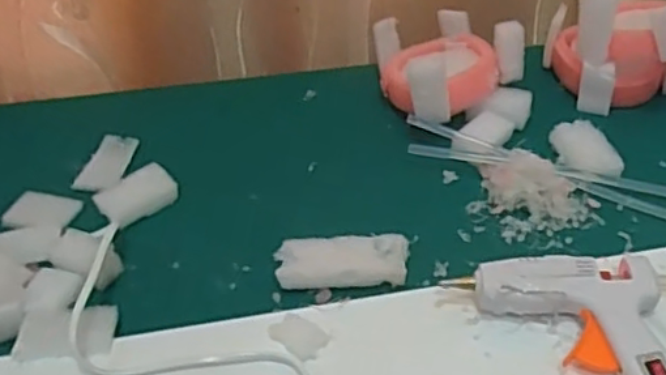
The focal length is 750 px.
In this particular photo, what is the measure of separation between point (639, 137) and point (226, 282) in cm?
36.2

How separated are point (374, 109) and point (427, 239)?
6.41 inches

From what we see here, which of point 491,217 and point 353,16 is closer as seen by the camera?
point 491,217

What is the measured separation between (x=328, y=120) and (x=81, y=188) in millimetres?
198

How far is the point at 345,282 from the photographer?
51.5 centimetres

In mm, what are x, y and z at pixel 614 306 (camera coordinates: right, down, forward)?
(175, 75, 451)

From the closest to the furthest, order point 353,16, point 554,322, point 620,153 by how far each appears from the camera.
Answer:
point 554,322 < point 620,153 < point 353,16

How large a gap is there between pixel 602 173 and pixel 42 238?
0.413 m

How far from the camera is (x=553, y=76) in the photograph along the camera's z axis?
27.41 inches

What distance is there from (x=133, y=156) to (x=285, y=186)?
0.400 ft

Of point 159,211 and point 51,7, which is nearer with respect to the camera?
point 159,211

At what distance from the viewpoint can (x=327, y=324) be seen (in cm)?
48.8

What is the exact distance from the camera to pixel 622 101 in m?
0.644

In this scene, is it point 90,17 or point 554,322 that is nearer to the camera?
point 554,322

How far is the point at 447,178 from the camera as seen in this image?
1.958 feet

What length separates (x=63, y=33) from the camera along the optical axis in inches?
26.94

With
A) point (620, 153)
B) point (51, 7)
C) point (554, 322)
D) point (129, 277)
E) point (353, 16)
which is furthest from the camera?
point (353, 16)

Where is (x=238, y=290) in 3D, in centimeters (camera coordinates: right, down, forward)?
(-6.0, 6.8, 52.8)

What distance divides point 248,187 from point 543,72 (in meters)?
0.303

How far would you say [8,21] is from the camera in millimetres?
662

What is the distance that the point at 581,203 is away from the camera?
56.5 cm

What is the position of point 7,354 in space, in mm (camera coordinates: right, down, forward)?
(-184, 95, 486)

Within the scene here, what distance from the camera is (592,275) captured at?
46.7 centimetres
